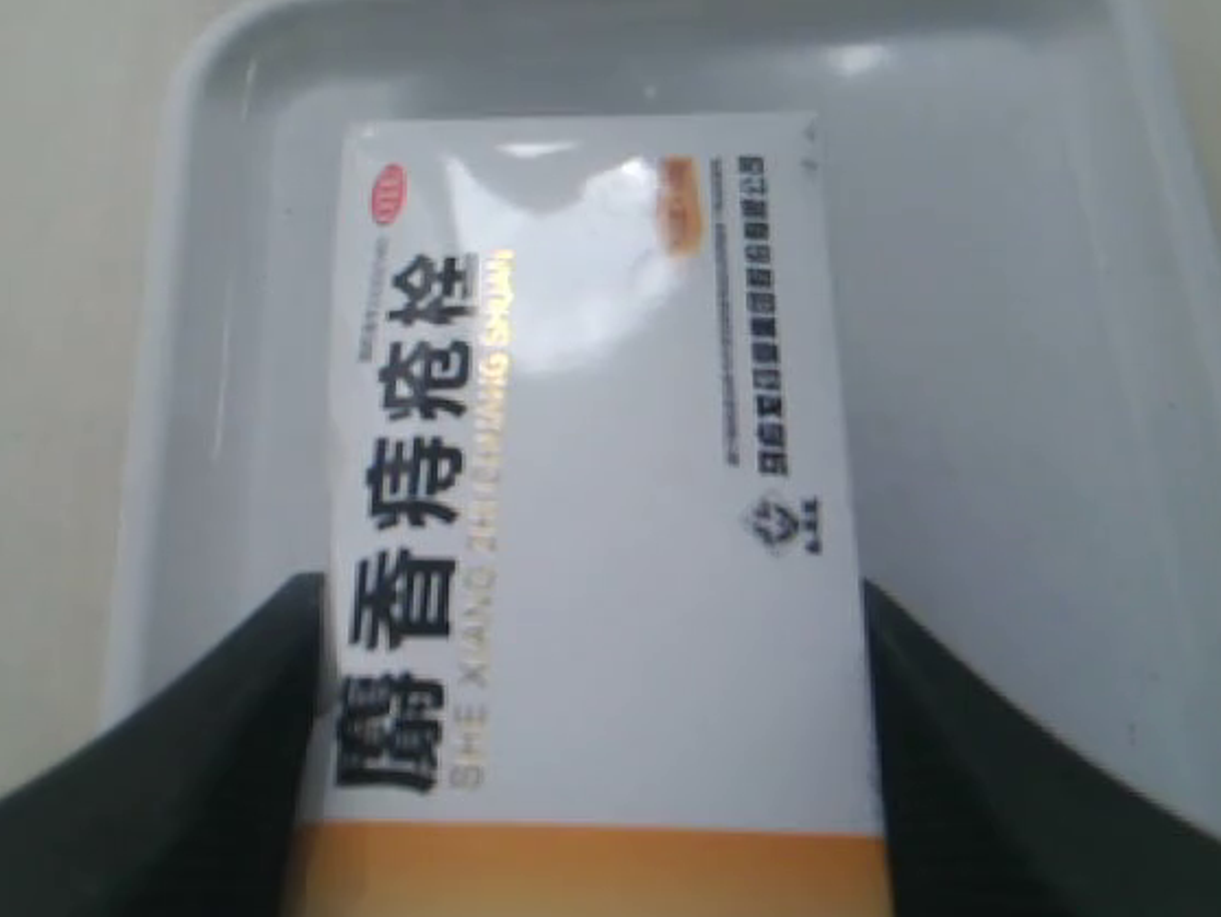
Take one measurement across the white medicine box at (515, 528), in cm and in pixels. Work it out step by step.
Real size ≈ 4.8 cm
Endpoints: (331, 528), (852, 528)
Apparent size = 852 - 331 = 521 px
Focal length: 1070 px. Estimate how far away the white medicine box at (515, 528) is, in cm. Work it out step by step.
Distance from the camera = focal length * real size / apparent size = 1070 * 4.8 / 521 = 9.9 cm
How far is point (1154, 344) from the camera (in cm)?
19.0
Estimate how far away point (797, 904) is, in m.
0.062
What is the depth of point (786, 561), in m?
0.097
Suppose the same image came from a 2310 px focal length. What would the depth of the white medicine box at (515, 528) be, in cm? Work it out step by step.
Distance from the camera = focal length * real size / apparent size = 2310 * 4.8 / 521 = 21.3 cm
